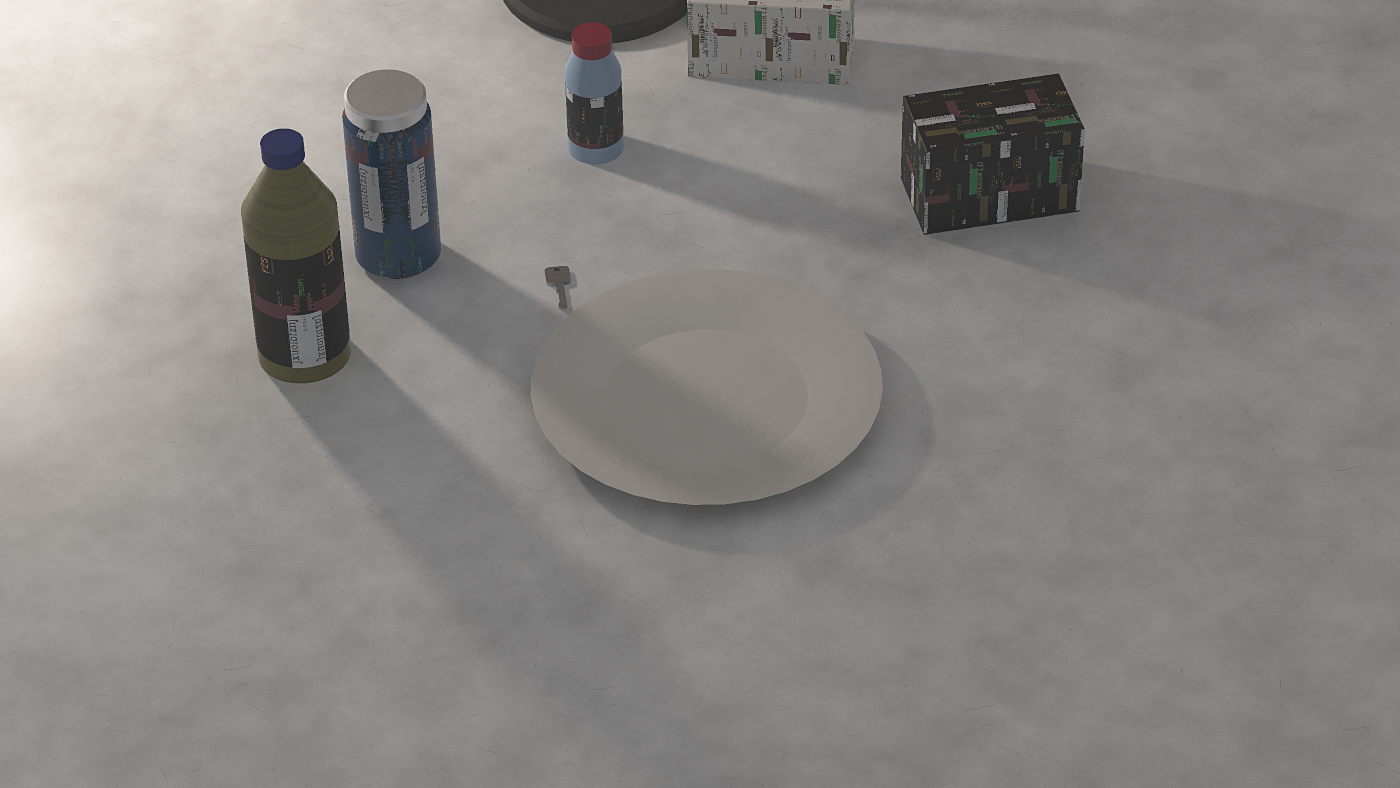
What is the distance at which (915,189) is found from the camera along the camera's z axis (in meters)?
2.939

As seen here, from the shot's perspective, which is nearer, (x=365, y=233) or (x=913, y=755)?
(x=913, y=755)

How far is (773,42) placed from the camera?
3.052 metres

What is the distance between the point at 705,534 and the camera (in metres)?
2.702

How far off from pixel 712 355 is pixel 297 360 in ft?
0.977

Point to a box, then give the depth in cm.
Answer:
(771, 40), 305.0 cm

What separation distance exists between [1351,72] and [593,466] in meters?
0.742

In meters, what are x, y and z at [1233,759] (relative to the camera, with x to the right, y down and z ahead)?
(0.345, 0.236, 2.541)

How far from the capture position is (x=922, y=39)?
3.115 metres

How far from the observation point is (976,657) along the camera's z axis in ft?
8.569

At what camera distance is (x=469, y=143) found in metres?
3.025

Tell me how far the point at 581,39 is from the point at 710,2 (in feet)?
0.452

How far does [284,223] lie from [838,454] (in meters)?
0.417

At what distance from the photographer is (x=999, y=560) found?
2679mm

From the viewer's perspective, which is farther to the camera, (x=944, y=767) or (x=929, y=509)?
(x=929, y=509)

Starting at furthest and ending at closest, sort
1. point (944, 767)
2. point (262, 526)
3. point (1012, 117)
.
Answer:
point (1012, 117)
point (262, 526)
point (944, 767)

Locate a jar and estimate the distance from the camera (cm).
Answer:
[391,174], 283.3 cm

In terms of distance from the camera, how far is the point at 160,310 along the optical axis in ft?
9.461

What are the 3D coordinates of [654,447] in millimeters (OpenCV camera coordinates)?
(-32, 38, 2762)
